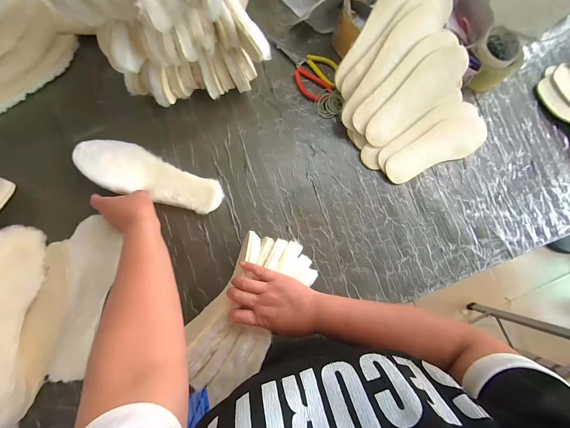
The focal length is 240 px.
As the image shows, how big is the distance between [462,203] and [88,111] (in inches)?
32.20

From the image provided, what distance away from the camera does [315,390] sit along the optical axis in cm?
23.4

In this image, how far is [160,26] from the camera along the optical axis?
0.314m

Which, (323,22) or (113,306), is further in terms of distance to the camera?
(323,22)

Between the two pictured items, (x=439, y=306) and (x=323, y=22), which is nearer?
(x=323, y=22)

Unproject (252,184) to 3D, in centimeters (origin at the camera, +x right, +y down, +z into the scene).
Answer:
(-6.8, -6.3, 50.8)

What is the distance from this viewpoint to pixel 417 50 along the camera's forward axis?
0.479 metres

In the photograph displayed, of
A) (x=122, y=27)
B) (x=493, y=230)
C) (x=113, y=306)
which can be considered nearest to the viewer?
(x=113, y=306)

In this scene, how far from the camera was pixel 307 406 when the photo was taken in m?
0.222

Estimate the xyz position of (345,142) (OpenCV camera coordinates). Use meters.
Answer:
(0.135, -0.160, 0.541)

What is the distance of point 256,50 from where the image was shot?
40.6 centimetres

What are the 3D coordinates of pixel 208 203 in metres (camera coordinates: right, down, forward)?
(-0.149, -0.021, 0.470)

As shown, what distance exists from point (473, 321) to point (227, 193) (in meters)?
1.464

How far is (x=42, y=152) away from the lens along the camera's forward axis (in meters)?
0.456

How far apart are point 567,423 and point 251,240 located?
0.374 metres

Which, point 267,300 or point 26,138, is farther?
point 26,138

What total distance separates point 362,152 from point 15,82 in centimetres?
69.0

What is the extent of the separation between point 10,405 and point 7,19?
62.4 centimetres

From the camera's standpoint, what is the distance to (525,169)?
1.826ft

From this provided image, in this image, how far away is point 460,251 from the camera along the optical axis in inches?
20.58

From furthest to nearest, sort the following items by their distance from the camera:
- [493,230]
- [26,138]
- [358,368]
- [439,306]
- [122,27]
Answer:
[439,306]
[493,230]
[26,138]
[122,27]
[358,368]

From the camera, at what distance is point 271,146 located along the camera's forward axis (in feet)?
1.716

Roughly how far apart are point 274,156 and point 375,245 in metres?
0.286
